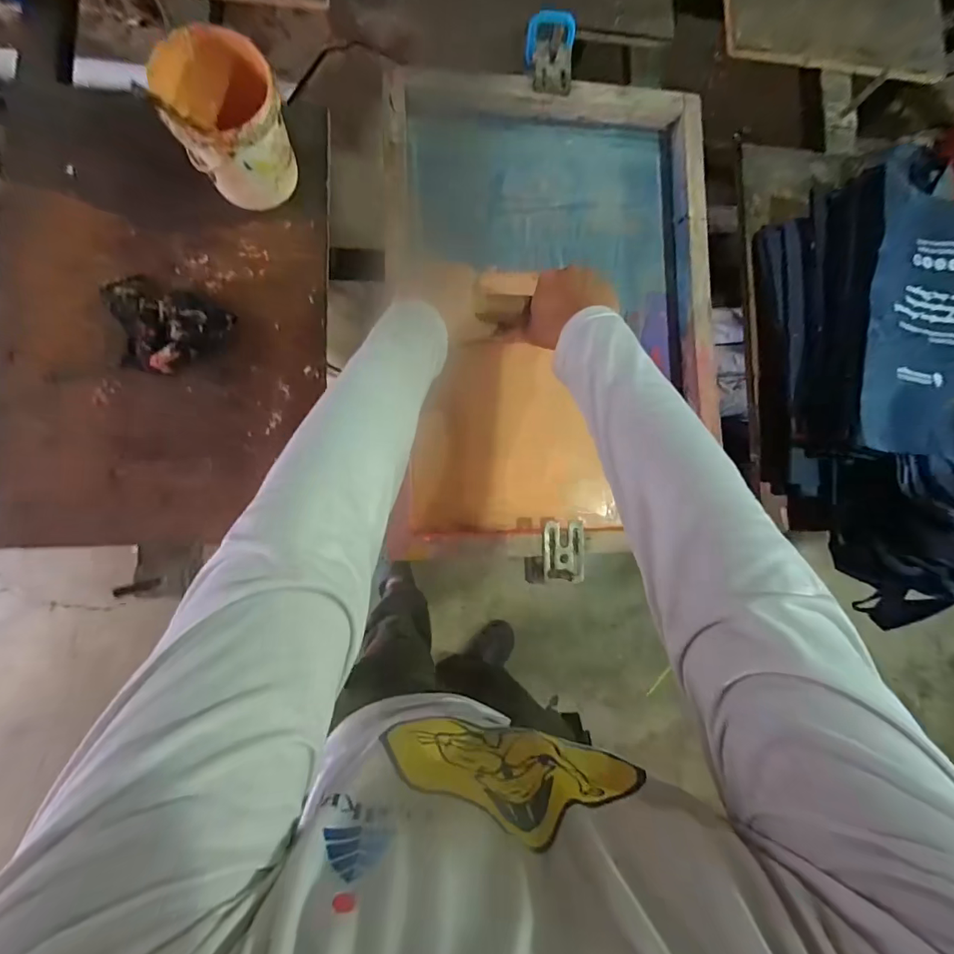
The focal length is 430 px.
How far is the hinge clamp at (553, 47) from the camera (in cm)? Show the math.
Edge pixels: (553, 9), (545, 92)
True size ≈ 11.9 cm
Apparent size = √((553 − 545)² + (92 − 9)²) = 83 px
Distance = focal length × true size / apparent size = 430 × 11.9 / 83 = 61.7 cm
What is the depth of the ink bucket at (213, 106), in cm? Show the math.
Edge pixels: (171, 30), (286, 201)
True size ≈ 24.7 cm
Apparent size = √((286 − 171)² + (201 − 30)²) = 206 px
Distance = focal length × true size / apparent size = 430 × 24.7 / 206 = 51.6 cm
